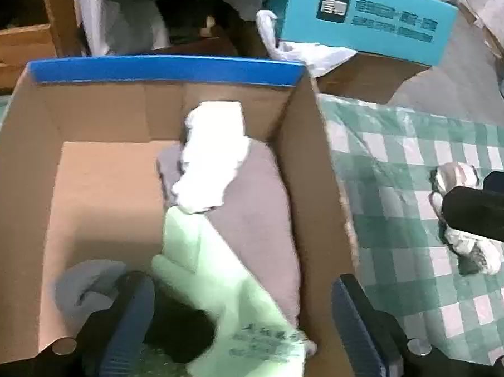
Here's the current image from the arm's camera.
If the picture were reflected across its vertical centre line, is the light green glove then to the left or right of the grey sock located at (86, 288)?
A) right
B) left
=> B) left
If the light green glove were nudged slightly to the right from the camera's view, would the light green glove and the grey sock located at (86, 288) end up closer together or further apart?
A) closer together
B) further apart
=> B) further apart
